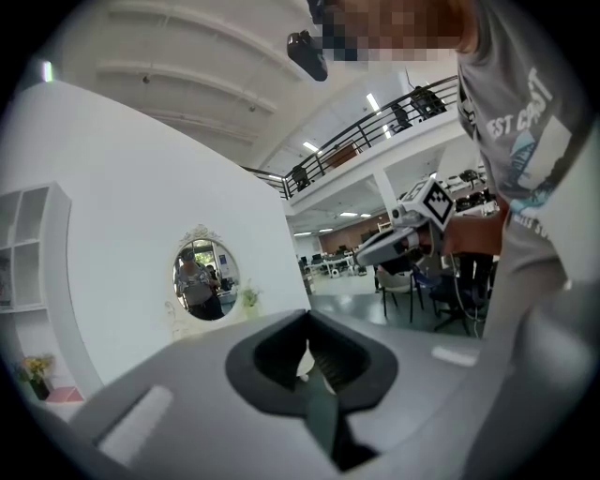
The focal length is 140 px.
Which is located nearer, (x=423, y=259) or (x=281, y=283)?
(x=423, y=259)

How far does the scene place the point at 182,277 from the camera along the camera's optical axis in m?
0.753

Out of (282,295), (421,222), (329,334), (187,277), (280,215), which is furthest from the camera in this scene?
(280,215)

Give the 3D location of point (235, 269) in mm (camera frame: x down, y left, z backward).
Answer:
(247, 527, -1058)

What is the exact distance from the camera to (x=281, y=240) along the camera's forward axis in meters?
1.553

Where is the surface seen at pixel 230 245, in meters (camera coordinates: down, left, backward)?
(0.052, 0.574, -1.064)

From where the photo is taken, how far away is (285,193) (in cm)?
511.8

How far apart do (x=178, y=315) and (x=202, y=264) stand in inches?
14.78

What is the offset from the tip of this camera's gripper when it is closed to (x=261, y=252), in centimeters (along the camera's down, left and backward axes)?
(7.6, 38.5, -117.1)

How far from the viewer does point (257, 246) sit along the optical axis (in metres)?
1.272

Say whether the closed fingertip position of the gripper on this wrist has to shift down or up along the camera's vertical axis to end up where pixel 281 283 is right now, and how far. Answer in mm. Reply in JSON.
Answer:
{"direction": "down", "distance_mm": 392}

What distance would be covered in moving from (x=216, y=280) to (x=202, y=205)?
1.931 feet

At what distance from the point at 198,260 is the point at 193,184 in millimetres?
613

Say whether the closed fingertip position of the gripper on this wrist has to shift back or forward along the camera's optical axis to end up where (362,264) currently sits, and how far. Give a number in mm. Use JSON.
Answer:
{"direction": "forward", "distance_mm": 111}

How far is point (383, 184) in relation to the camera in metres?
2.867

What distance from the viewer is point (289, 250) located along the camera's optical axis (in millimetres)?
1601

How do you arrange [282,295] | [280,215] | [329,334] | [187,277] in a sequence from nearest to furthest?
[329,334] → [187,277] → [282,295] → [280,215]

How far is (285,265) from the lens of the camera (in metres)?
1.477

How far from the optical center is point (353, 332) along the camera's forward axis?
2.71 inches

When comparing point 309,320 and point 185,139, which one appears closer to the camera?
point 309,320

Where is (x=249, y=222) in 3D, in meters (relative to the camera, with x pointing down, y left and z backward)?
(-0.152, 0.487, -1.279)

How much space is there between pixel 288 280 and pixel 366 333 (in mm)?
1444

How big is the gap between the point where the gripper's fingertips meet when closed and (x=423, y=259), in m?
0.207

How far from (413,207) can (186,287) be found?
3.810ft

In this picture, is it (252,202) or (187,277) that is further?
(252,202)

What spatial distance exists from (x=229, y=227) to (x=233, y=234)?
0.243 feet

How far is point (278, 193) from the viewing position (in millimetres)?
1770
